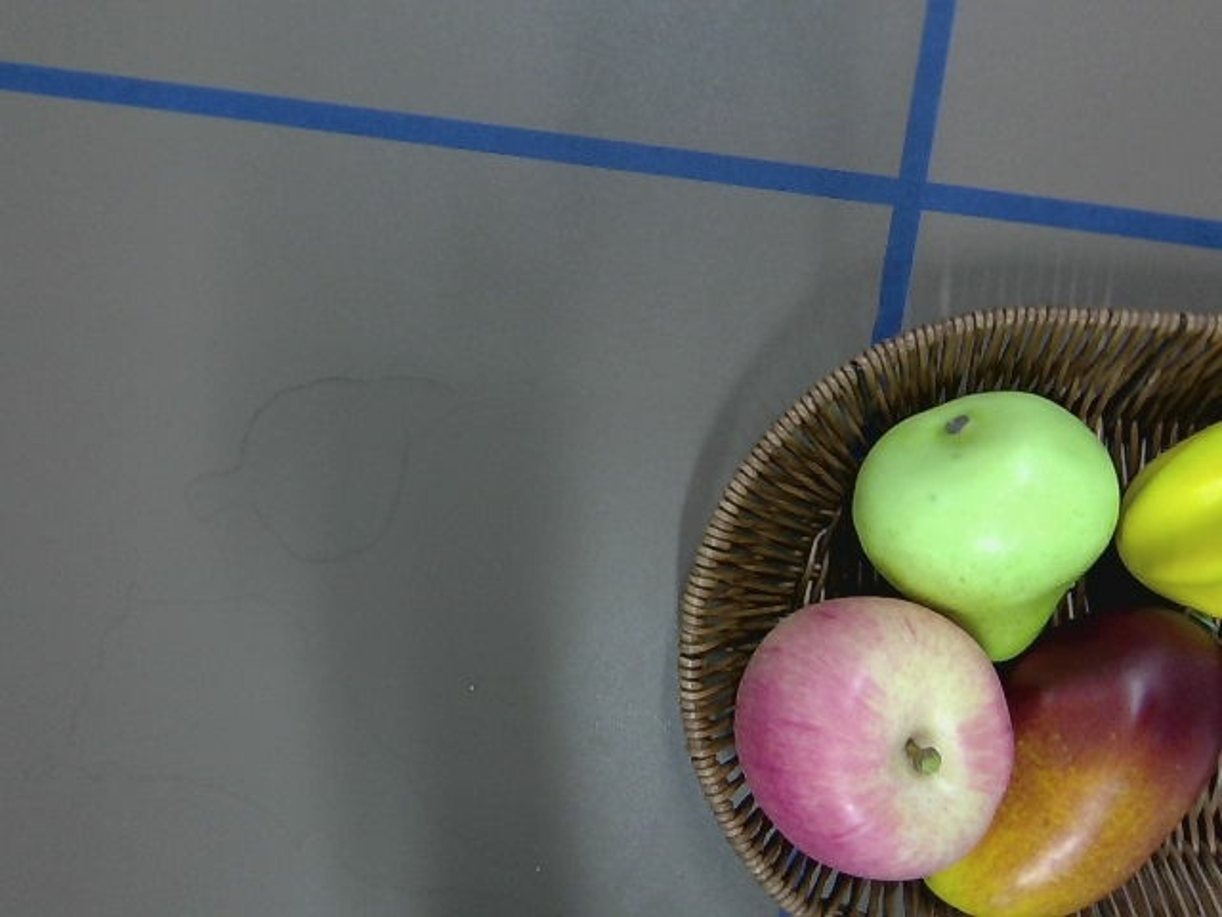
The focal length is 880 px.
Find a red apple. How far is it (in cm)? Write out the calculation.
Location: (871, 717)
Opposite edges: (874, 598), (874, 877)
Span in the image = 877 − 598 = 279 px
Actual span ≈ 8.0 cm
Distance from the camera = focal length × actual span / span in the image = 880 × 8.0 / 279 = 25.2 cm
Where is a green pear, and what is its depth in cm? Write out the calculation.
Location: (986, 497)
Opposite edges: (910, 597), (1058, 408)
Span in the image = √((1058 − 910)² + (597 − 408)²) = 240 px
Actual span ≈ 7.3 cm
Distance from the camera = focal length × actual span / span in the image = 880 × 7.3 / 240 = 26.8 cm
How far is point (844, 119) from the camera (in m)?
0.315
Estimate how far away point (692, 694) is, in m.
0.293
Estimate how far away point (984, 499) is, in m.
0.255
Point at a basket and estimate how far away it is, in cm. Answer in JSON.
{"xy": [1138, 373], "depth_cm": 29.7}
